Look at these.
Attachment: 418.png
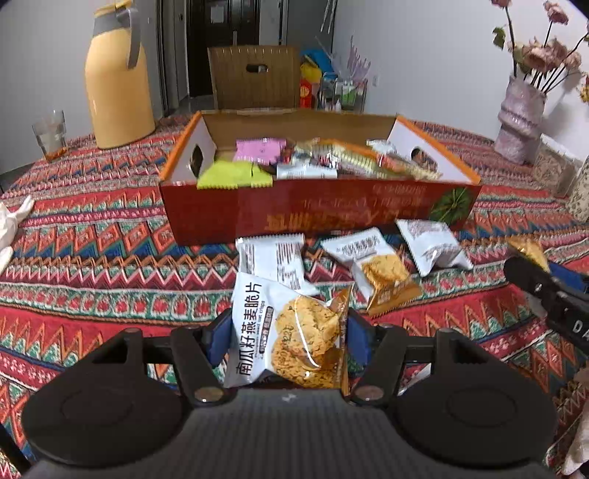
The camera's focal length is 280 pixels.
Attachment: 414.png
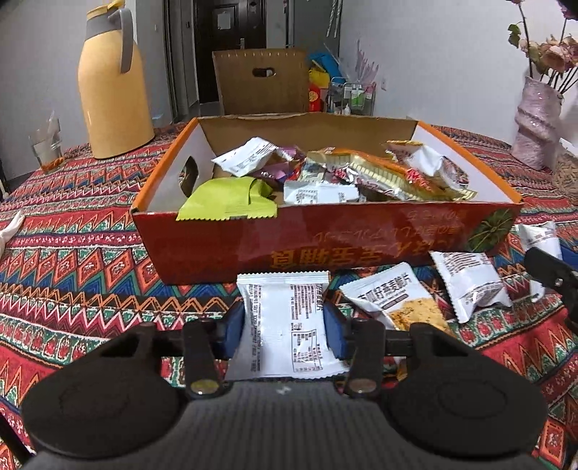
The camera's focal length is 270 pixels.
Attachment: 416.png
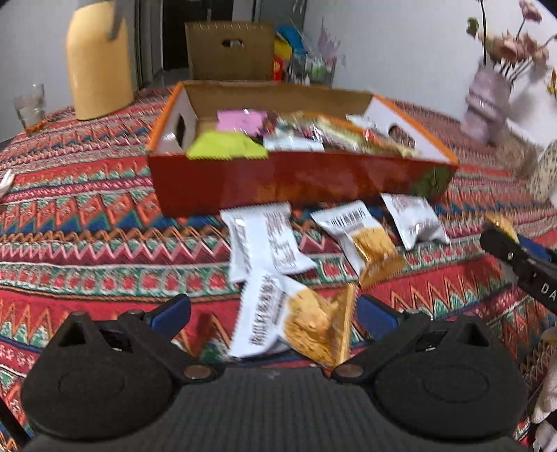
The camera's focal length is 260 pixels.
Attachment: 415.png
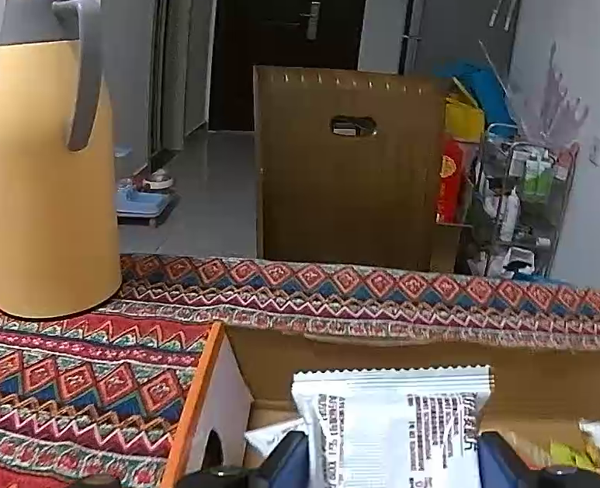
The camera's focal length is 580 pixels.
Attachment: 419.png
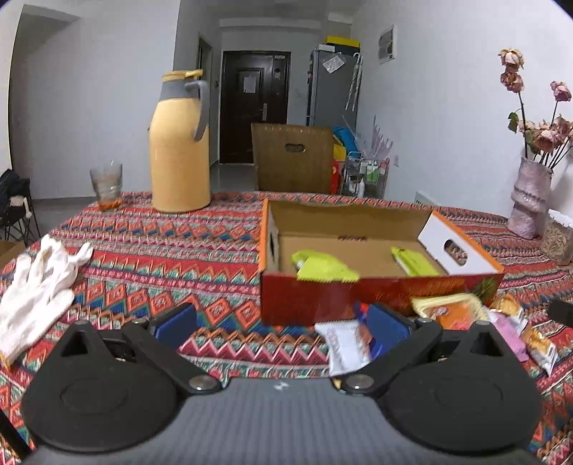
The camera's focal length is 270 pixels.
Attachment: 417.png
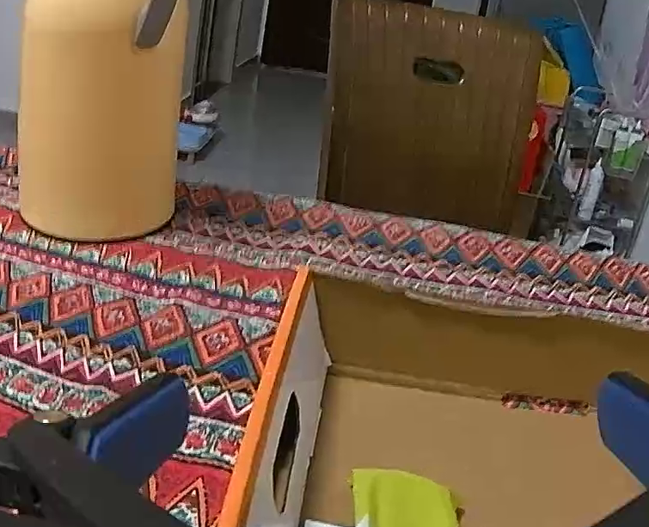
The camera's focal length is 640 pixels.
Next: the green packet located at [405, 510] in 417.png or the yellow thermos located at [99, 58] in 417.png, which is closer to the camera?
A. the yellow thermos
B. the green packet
B.
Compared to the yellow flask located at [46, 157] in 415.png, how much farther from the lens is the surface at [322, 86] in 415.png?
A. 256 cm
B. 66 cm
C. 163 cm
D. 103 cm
B.
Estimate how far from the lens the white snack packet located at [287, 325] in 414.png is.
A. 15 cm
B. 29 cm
A.
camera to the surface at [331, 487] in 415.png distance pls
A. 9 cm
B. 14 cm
B.
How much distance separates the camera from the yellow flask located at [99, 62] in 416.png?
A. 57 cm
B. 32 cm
B.
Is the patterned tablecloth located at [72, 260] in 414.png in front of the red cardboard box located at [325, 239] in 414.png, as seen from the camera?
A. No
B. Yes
A.
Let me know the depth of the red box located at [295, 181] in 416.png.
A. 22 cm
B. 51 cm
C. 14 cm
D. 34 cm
A.
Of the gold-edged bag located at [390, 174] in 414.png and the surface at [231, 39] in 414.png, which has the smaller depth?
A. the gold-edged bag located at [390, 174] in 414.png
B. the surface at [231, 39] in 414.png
A.
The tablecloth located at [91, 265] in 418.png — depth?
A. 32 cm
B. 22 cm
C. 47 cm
B.
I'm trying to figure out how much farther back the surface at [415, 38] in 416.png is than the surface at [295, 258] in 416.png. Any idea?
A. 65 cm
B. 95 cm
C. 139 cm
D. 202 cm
A.
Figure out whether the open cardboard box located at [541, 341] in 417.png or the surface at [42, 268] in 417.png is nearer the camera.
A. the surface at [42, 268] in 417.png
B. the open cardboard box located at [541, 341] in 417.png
B.
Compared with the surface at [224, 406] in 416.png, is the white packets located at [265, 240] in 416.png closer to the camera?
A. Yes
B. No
B.
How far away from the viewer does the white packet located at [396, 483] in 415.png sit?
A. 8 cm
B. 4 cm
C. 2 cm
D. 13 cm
D.
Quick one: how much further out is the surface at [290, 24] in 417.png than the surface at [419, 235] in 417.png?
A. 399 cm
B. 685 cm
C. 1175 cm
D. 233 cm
A.
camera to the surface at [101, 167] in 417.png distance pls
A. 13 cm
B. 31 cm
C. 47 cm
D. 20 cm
C.
